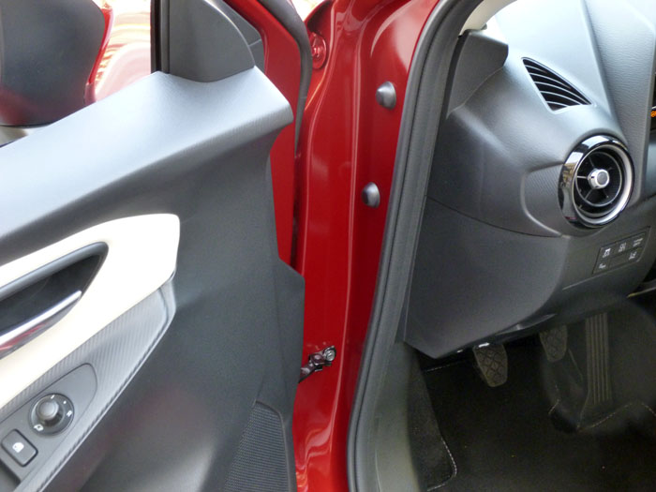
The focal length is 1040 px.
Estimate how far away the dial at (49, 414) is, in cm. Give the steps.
Edges: (31, 414), (74, 414)
Actual span ≈ 3.4 cm
Span in the image = 74 - 31 = 43 px
Depth = focal length × actual span / span in the image = 1040 × 3.4 / 43 = 82.2 cm
